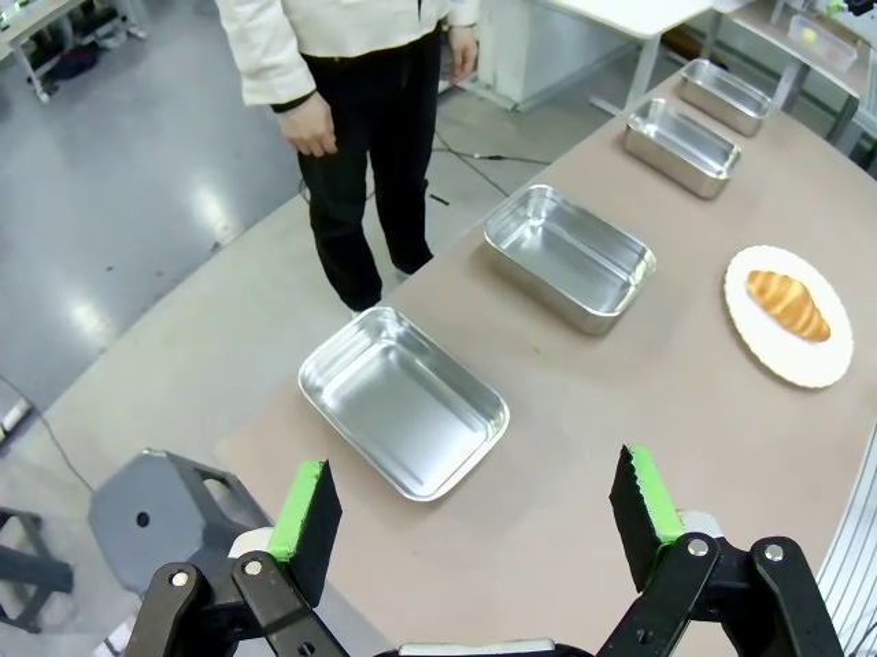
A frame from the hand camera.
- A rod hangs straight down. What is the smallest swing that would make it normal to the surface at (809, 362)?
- 4°.
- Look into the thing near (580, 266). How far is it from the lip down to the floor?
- 2.0 inches.
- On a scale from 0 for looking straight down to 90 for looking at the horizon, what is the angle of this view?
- 31°.
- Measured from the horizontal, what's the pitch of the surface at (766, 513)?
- 0°.
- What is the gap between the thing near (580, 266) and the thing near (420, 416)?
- 4.8 inches.
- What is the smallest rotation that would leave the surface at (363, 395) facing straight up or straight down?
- 2°.
